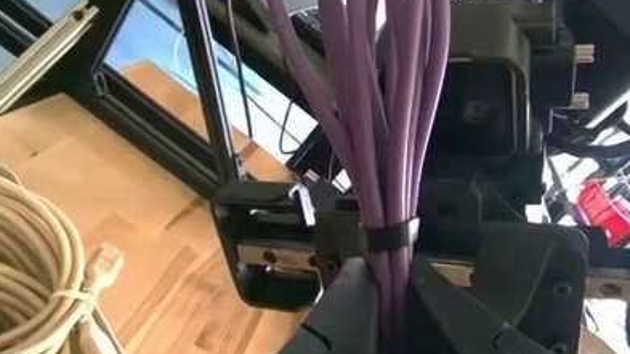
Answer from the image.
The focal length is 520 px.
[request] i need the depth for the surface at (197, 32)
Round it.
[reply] It's 53 centimetres away.
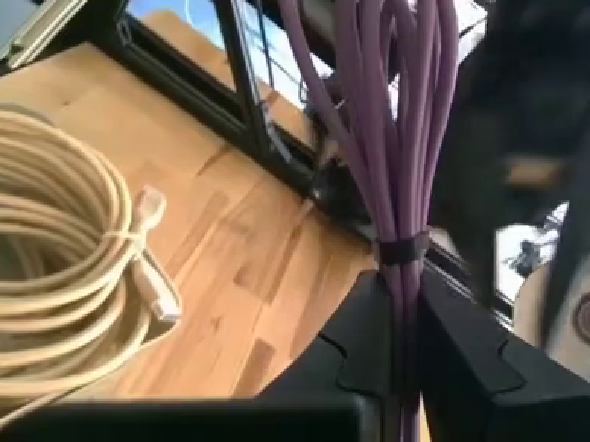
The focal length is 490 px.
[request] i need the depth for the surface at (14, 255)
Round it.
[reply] It's 35 centimetres away.
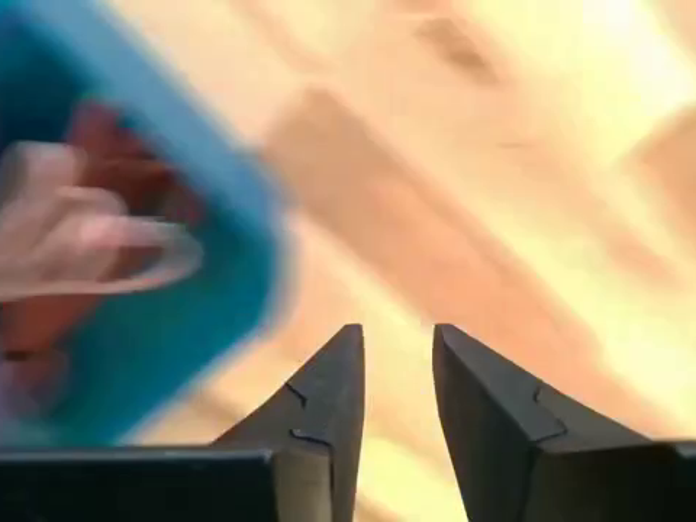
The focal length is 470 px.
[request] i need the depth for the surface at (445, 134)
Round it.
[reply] It's 17 centimetres away.
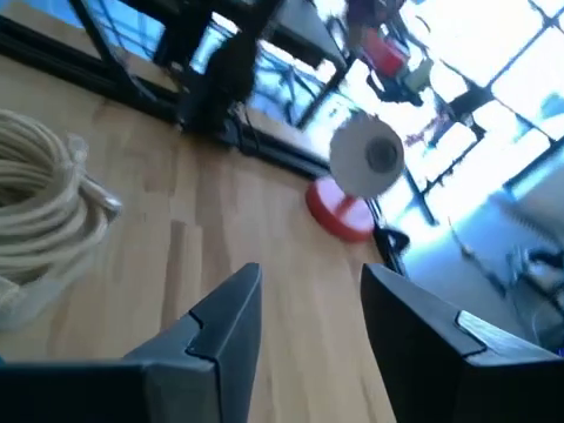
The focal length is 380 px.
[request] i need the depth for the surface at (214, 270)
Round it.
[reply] It's 49 centimetres away.
